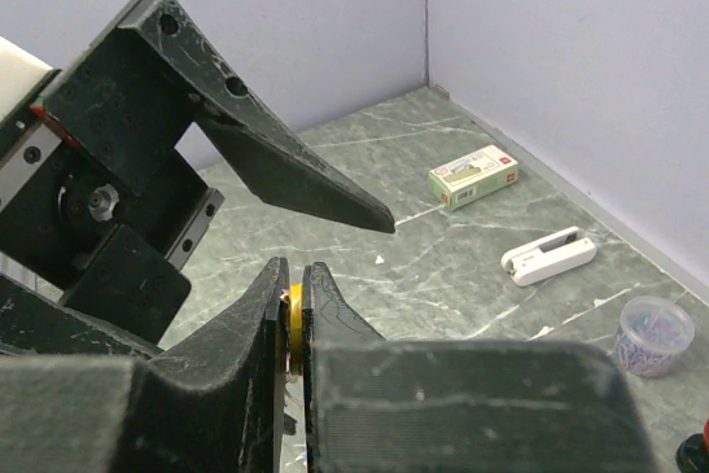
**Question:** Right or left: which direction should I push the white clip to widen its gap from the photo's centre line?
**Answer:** right

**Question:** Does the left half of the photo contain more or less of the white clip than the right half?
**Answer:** less

